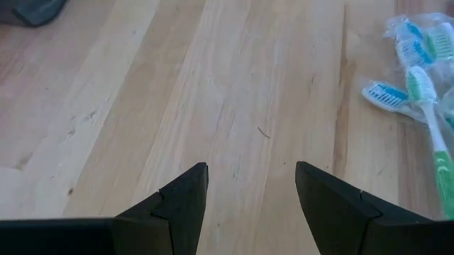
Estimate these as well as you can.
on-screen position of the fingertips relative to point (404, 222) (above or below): above
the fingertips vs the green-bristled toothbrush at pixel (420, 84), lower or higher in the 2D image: lower
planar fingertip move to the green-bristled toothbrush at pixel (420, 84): right: 126 mm / up: 30 mm
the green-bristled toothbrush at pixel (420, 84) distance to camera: 162 mm
